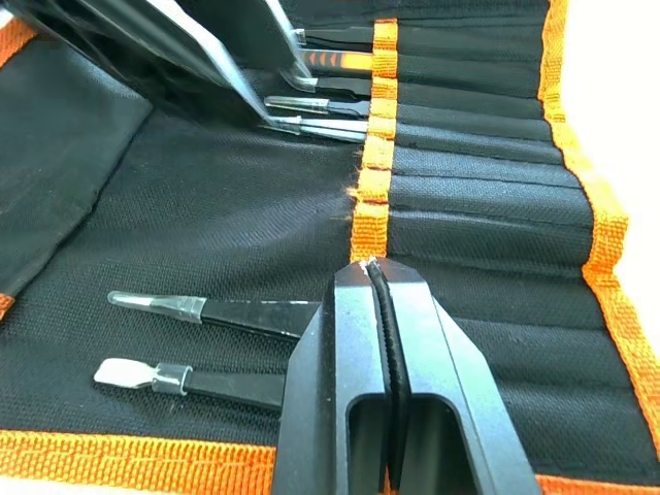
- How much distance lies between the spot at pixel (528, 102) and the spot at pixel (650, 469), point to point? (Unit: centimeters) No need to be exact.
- Around 13 cm.
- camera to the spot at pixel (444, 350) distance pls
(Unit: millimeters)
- Around 65 mm.
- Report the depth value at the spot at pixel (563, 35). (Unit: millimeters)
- Around 169 mm.
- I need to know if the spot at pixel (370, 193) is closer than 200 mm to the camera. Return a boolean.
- True
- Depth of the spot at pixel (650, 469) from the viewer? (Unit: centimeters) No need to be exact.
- Around 8 cm.
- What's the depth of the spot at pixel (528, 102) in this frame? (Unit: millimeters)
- Around 162 mm.
